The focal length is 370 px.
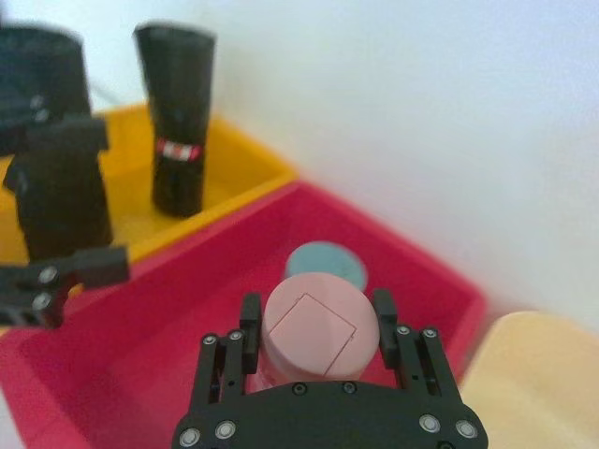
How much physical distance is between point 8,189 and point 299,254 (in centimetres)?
20.1

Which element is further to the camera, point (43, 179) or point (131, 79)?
point (131, 79)

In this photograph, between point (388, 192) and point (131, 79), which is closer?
point (388, 192)

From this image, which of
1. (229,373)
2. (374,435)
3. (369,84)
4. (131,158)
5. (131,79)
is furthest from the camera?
(131,79)

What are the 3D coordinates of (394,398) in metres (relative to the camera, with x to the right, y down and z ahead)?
(0.027, 0.050, 0.104)

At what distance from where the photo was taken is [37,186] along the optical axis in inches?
9.26

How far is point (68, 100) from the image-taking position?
21.0cm

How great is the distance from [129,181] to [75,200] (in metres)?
0.118

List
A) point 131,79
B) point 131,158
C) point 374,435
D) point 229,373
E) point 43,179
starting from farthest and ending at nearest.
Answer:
point 131,79
point 131,158
point 43,179
point 229,373
point 374,435

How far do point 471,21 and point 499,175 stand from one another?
9.8 cm

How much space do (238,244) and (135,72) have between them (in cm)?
29.6

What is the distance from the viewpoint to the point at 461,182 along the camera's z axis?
262mm

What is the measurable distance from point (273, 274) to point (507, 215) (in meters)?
0.185

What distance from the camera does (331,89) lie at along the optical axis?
296 mm

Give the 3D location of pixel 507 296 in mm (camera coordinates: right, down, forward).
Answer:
(153, 53, 270)

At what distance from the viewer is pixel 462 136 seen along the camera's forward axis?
0.250 meters

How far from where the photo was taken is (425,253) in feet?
0.927

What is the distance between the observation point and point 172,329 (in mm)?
258

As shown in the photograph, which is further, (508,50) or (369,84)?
(369,84)

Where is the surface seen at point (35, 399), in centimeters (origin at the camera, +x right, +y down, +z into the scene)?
(-11.2, 7.4, 15.3)

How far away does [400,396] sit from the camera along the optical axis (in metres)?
0.104

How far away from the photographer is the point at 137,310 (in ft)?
0.733

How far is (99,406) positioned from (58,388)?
0.085 feet
